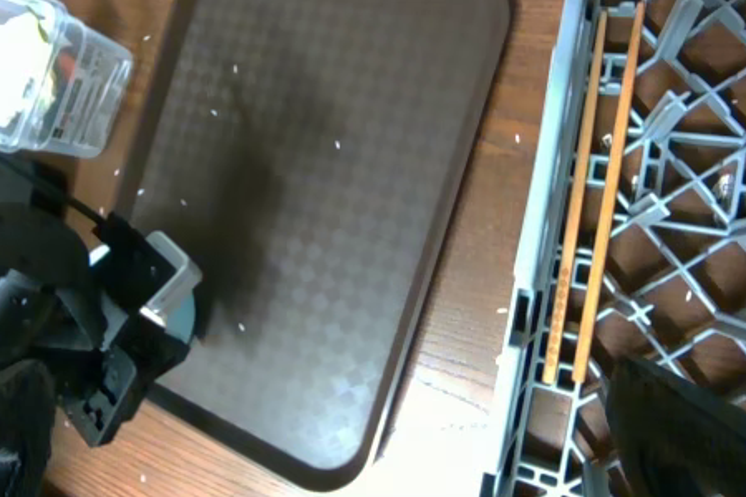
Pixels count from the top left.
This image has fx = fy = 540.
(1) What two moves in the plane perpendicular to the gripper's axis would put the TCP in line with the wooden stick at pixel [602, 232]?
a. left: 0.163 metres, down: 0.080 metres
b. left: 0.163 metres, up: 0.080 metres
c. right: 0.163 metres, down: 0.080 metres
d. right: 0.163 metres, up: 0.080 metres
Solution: c
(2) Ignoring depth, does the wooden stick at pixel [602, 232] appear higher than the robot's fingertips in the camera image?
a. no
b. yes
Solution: b
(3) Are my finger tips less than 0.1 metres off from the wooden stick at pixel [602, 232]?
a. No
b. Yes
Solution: a
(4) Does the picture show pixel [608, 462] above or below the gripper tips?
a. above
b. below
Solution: b
